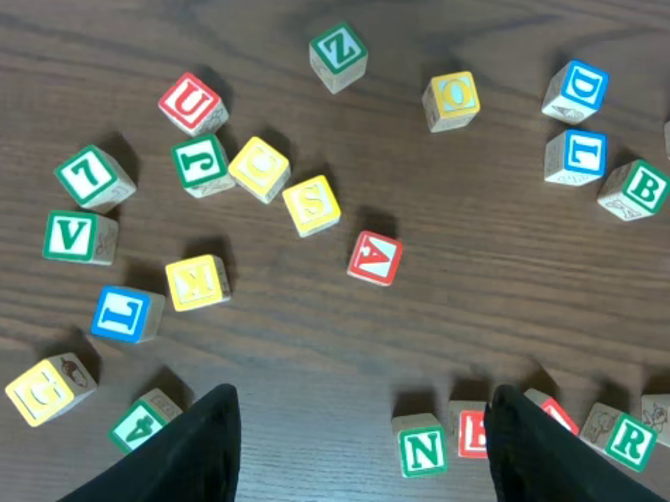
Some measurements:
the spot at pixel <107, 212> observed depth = 32 centimetres
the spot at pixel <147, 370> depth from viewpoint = 32 centimetres
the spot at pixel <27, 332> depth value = 32 centimetres
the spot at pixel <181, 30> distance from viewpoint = 34 centimetres
